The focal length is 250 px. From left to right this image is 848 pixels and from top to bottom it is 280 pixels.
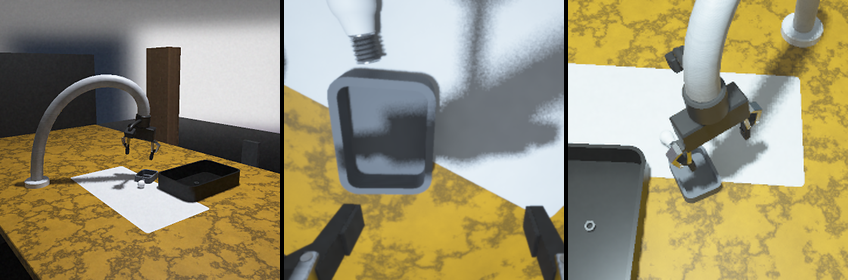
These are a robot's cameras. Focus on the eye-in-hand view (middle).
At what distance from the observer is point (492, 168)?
0.226 metres

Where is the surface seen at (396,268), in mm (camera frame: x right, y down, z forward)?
(-30, 145, 286)

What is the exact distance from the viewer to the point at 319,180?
0.233 meters

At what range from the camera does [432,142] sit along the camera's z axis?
18.9 centimetres

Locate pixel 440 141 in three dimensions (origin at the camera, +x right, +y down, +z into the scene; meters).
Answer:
(0.015, 0.002, 0.214)

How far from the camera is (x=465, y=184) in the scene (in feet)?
0.769

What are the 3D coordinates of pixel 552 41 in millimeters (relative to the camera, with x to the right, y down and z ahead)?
(96, -74, 176)

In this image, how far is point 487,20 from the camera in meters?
0.172

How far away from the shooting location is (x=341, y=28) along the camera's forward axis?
0.178 meters

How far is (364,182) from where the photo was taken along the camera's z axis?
0.215 metres

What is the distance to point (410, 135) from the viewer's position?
20.9cm

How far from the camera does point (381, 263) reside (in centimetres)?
28.1
